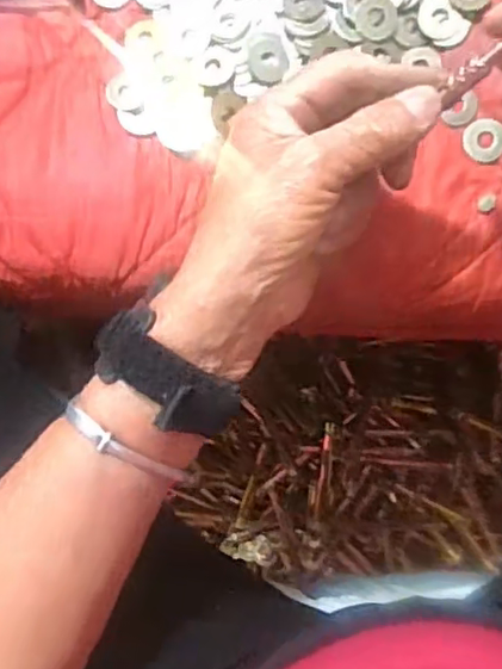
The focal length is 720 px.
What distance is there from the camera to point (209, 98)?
37.5 cm

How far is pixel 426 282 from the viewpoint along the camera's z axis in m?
0.381

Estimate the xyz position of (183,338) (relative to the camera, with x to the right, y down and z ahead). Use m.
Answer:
(-0.027, 0.002, 0.286)

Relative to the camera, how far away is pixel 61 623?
0.292 meters

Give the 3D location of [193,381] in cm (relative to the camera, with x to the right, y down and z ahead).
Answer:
(-2.3, 1.9, 28.6)

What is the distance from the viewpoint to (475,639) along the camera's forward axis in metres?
0.359

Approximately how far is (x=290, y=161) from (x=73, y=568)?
18.4 centimetres

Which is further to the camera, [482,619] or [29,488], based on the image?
[482,619]

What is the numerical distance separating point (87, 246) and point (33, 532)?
0.499 ft

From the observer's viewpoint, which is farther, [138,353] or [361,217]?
[361,217]

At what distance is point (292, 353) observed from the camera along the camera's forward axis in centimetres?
64.2

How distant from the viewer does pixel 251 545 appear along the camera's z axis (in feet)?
2.216

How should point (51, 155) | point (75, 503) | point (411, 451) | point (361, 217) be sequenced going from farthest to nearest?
point (411, 451) > point (51, 155) > point (361, 217) > point (75, 503)

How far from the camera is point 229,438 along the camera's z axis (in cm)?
67.5

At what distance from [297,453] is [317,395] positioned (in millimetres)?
55

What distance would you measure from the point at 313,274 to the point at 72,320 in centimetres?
14.5

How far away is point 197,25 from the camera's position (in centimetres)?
37.9

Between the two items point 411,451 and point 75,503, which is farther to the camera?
point 411,451

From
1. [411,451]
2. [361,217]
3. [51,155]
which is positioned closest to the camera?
[361,217]

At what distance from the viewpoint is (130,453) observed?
0.294 metres

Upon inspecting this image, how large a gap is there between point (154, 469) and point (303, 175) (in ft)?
0.437

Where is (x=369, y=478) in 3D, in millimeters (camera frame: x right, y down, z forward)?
(104, 128, 636)

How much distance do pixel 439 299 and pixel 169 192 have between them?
5.92 inches
